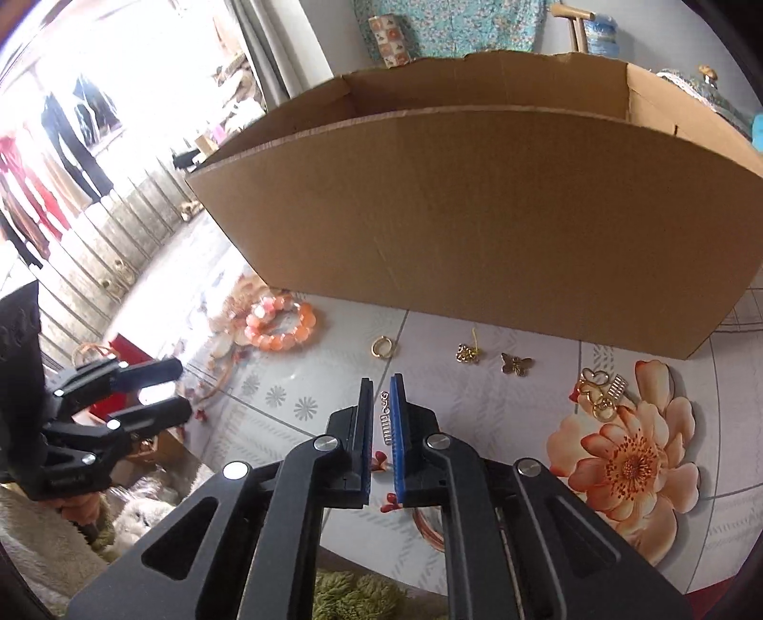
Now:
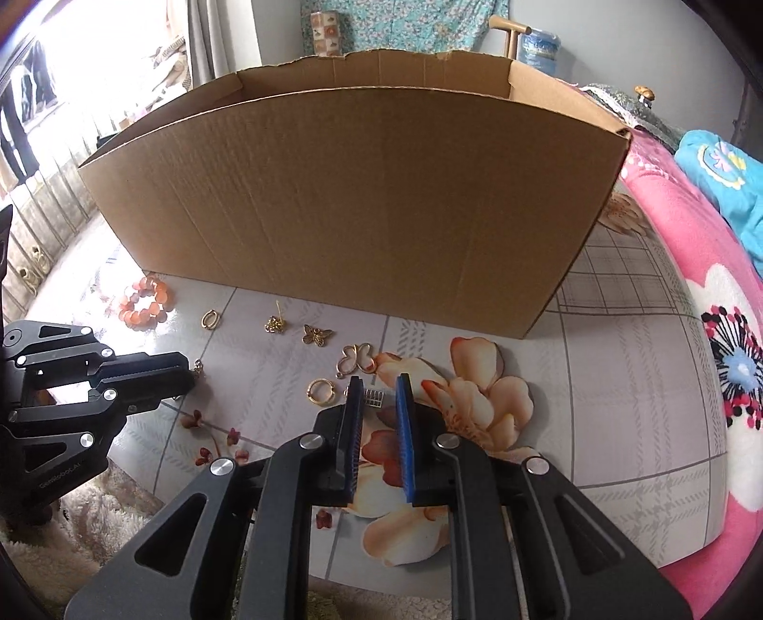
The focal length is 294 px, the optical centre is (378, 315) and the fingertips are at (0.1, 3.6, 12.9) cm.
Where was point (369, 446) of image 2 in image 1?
[574, 475]
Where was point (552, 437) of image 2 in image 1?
[707, 452]
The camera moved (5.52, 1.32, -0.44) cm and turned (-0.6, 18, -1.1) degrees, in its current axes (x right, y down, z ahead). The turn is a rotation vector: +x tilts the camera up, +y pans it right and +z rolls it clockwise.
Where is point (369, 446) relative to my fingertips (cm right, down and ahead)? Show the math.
Match in image 1: (574, 475)
Lens distortion: too large to triangulate
Depth by eye ≈ 11.8 cm
Right of the camera ≈ -0.4 cm
Down from the camera ≈ 5.7 cm
From the fingertips = (right, down, depth) − fingertips = (-0.4, 5.7, 11.8) − (0.1, 3.6, 12.9) = (-0.5, 2.1, -1.1) cm
If I closed now, would that point be between the fingertips? maybe
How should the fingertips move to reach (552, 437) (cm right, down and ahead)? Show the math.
Match in image 1: (707, 452)
Lens distortion: too large to triangulate
Depth by eye ≈ 11.0 cm
Right of the camera ≈ 8.1 cm
Down from the camera ≈ 5.6 cm
From the fingertips = (right, down, depth) − fingertips = (8.1, 5.6, 11.0) − (0.1, 3.6, 12.9) = (8.0, 2.0, -1.9) cm
If I closed now, would that point be between the fingertips? no
